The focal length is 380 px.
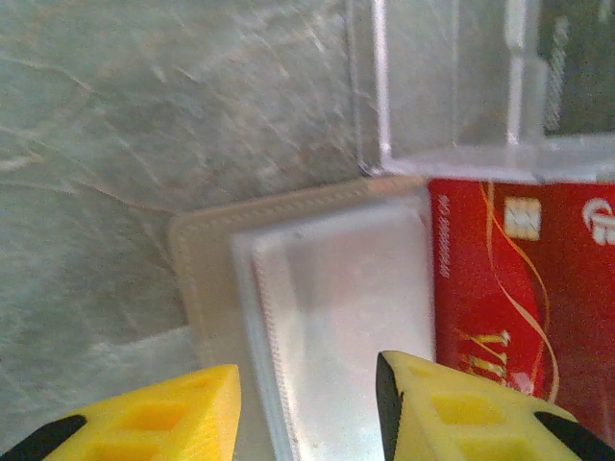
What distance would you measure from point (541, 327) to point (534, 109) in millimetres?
64

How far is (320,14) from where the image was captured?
0.10m

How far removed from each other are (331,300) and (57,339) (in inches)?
3.14

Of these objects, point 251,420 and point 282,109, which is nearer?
point 282,109

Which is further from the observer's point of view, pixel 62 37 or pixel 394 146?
pixel 394 146

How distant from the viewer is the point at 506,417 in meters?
0.06

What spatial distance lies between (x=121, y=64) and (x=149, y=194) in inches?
1.24

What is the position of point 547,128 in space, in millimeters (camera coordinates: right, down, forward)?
(70, -30, 108)

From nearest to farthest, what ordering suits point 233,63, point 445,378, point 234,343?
point 445,378 → point 233,63 → point 234,343

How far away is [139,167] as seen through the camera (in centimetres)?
9.6

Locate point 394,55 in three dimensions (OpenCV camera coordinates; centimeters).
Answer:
(2.7, -5.2, 11.0)

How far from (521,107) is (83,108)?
12.6cm

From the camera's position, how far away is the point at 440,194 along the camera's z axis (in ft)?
0.40

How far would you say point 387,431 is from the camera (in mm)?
84

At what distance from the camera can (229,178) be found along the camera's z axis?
0.341 feet

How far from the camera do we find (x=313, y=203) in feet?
0.38

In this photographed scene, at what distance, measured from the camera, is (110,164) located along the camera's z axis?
93mm
